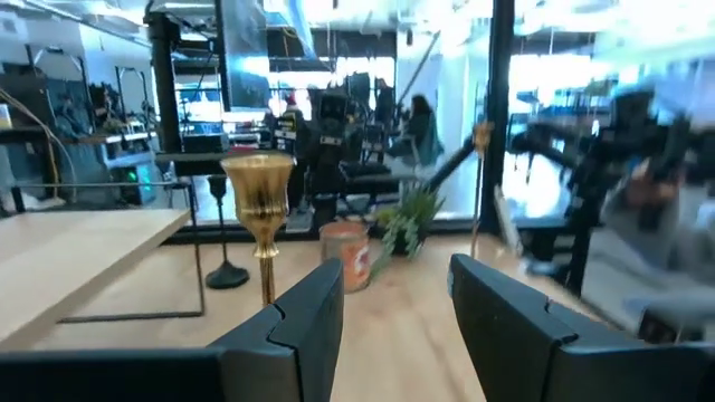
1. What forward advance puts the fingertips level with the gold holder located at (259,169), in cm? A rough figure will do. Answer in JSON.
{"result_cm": 5}
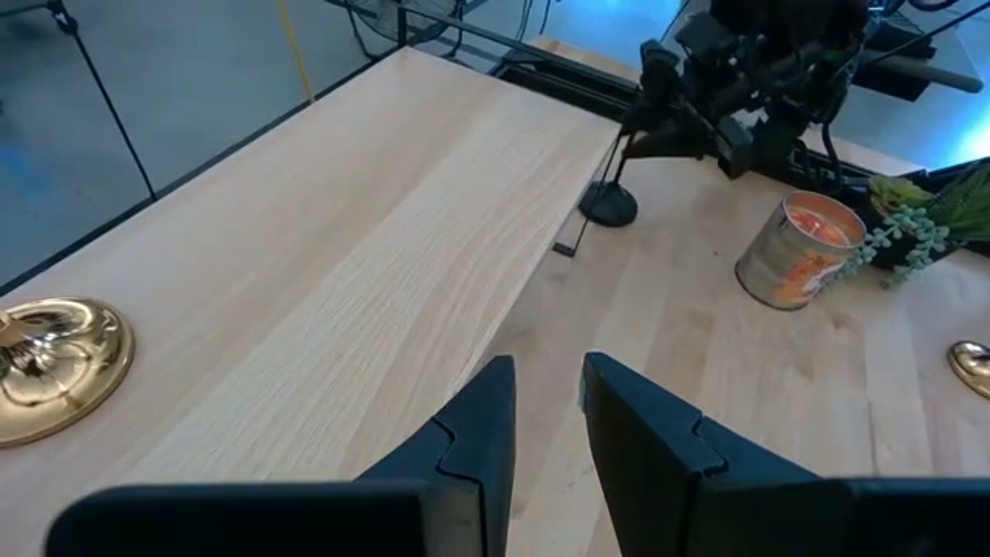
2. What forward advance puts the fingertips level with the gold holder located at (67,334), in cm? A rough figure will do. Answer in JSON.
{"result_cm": 8}
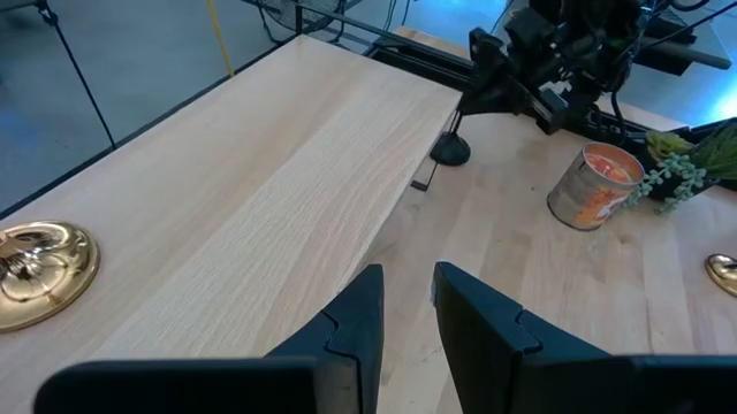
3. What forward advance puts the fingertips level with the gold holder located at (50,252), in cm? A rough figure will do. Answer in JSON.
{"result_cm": 8}
